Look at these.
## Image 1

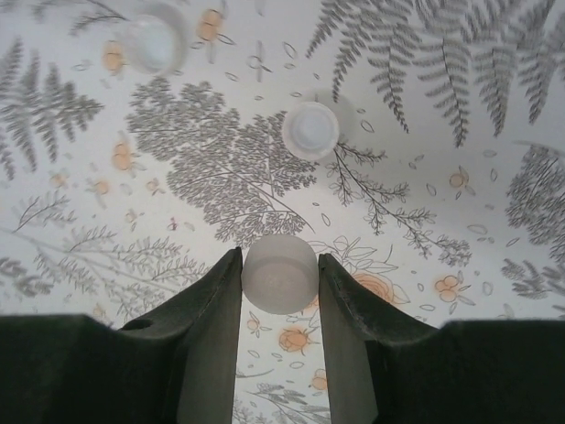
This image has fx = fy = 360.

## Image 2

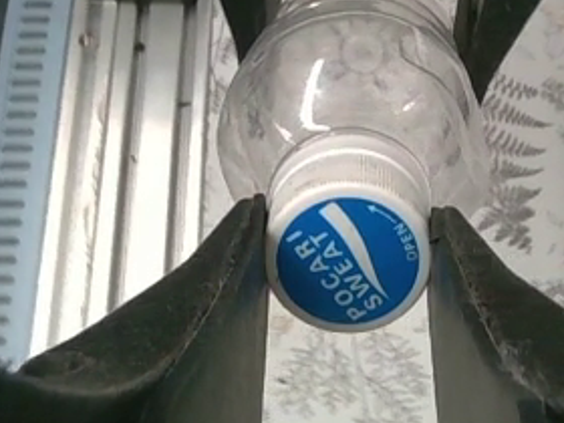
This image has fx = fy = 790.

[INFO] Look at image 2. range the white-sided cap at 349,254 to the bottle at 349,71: 0.076 m
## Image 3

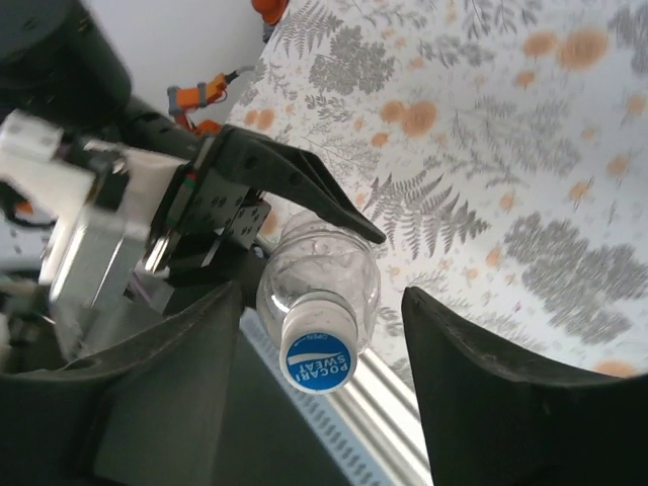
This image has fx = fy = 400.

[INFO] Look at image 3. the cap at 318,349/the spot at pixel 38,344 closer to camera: The cap at 318,349
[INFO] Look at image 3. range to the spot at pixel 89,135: 0.217 m
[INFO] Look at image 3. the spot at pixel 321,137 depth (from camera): 0.578 m
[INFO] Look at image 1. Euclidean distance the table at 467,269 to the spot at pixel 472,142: 0.076 m
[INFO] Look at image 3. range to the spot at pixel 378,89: 0.531 m
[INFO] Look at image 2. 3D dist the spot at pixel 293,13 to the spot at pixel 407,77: 0.038 m
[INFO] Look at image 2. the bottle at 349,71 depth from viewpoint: 0.181 m
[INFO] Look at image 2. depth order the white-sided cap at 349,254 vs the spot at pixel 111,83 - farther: The spot at pixel 111,83
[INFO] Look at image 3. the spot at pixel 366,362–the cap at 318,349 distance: 0.340 m
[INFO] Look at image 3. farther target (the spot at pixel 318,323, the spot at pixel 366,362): The spot at pixel 366,362
